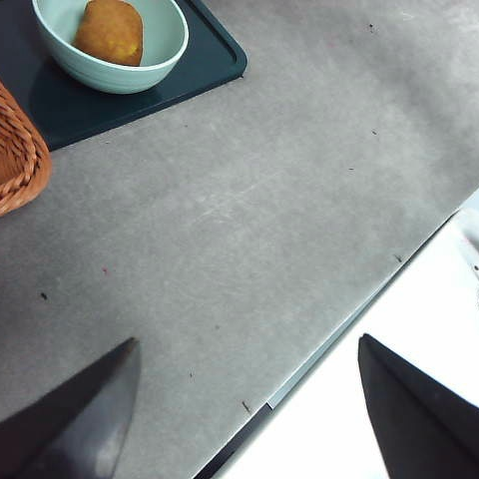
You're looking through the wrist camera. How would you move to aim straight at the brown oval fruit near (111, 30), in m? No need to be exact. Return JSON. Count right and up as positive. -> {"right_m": -0.11, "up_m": 0.10}
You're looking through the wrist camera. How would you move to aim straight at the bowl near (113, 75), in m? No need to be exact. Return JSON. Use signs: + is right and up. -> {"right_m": -0.11, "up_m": 0.07}
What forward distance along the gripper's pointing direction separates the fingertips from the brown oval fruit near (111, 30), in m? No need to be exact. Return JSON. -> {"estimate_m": 0.29}
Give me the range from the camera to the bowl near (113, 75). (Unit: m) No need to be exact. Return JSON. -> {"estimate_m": 0.35}
